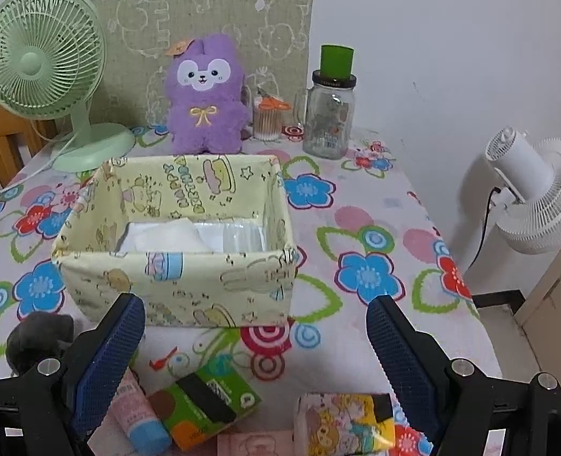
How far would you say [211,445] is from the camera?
0.21 m

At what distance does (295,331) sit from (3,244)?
40.6 cm

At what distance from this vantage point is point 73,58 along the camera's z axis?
346mm

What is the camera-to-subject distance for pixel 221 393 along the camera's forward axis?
8.79 inches

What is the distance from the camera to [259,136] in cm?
59.3

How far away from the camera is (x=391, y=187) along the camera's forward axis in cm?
49.9

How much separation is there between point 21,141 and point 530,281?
185.3cm

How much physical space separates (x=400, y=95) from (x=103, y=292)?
644 millimetres

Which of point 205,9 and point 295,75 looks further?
point 295,75

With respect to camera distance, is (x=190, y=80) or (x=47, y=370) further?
(x=190, y=80)

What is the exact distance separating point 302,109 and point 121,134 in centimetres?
36.2

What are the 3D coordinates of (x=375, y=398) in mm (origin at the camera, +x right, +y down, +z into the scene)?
(77, 134, 229)

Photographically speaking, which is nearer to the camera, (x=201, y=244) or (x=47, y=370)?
(x=47, y=370)

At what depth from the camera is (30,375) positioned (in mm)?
61

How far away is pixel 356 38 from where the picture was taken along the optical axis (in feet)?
1.79

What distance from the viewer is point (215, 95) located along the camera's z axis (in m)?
0.50

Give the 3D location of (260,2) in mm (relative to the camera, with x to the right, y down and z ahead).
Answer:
(-29, -404, 494)

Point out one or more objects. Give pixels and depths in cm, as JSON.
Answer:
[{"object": "green-and-orange packet", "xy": [210, 402], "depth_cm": 21.7}, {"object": "grey pouch", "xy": [38, 337], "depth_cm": 21.1}, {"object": "white fan", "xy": [536, 187], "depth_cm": 54.4}, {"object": "yellow cartoon fabric box", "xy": [177, 289], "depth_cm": 24.1}, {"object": "cartoon tissue pack", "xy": [343, 426], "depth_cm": 20.6}]
